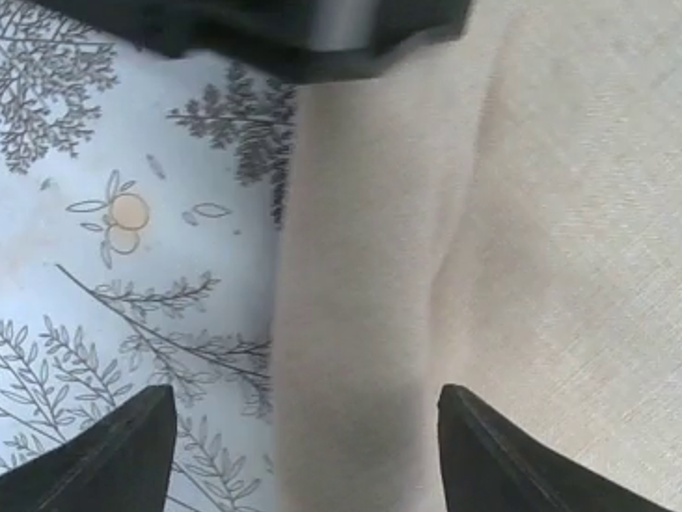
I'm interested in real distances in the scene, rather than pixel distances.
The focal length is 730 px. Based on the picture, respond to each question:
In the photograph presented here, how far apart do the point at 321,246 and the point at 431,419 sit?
0.05 m

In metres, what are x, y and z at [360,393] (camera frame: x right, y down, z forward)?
(0.005, 0.034, 0.176)

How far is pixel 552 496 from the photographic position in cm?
8.9

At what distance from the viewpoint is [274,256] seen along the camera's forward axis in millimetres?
194

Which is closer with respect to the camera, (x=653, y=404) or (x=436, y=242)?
(x=436, y=242)

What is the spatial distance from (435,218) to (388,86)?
3.3cm

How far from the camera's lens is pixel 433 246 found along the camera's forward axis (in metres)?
0.18

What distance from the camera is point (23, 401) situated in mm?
203

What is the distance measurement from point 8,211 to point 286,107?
0.08 meters

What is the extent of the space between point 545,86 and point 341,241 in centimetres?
6.5

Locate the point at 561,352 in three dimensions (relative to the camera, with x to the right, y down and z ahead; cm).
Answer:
(5.9, 2.6, 19.8)

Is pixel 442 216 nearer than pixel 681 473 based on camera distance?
Yes

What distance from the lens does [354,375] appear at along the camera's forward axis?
0.575 feet

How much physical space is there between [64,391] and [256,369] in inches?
2.19

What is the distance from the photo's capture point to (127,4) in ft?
0.30

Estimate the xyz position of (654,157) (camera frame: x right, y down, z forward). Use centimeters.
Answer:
(7.9, -2.4, 18.8)

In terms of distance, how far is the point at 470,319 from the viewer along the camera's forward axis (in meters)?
0.20

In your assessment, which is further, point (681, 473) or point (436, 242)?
point (681, 473)

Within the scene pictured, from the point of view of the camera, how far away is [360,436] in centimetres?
17.9

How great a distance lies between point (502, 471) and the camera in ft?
0.33

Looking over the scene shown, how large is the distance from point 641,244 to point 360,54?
120 millimetres
